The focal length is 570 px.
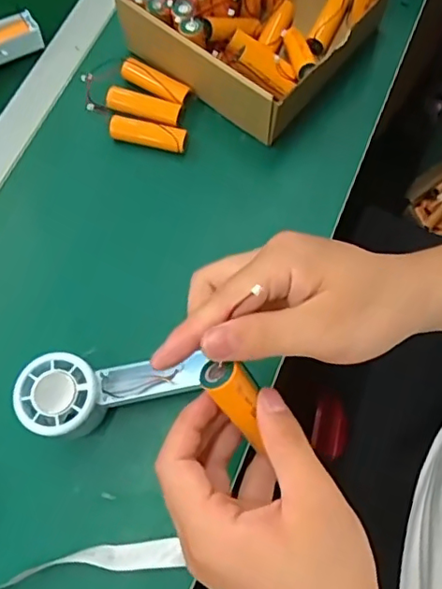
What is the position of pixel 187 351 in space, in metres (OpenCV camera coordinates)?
(-0.017, 0.029, 0.299)

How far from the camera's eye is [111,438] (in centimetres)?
46.0

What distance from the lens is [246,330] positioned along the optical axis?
289mm

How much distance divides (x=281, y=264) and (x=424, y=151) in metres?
1.327

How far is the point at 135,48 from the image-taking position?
545 mm

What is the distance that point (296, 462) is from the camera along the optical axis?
0.292m

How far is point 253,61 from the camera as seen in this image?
504mm

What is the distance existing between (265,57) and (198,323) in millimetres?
318

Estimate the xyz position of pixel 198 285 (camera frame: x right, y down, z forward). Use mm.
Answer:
(-13, -6, 327)

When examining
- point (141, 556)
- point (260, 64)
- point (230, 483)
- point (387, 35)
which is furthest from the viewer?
point (387, 35)

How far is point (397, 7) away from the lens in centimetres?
58.0

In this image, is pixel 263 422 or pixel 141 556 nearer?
pixel 263 422

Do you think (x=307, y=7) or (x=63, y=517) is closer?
(x=63, y=517)

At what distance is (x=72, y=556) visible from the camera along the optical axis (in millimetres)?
423

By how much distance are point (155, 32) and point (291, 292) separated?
12.58 inches

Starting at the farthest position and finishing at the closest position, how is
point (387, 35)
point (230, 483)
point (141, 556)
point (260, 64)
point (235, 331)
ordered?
point (387, 35) > point (260, 64) > point (141, 556) > point (230, 483) > point (235, 331)

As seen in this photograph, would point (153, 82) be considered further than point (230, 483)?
Yes

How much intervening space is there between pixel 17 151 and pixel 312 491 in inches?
16.31

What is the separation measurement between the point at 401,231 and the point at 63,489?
452 millimetres

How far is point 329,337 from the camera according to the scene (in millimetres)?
294

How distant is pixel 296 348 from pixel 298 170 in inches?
11.59

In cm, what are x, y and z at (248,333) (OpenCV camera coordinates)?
(1.5, 1.9, 28.9)

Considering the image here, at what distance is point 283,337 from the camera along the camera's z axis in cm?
29.0
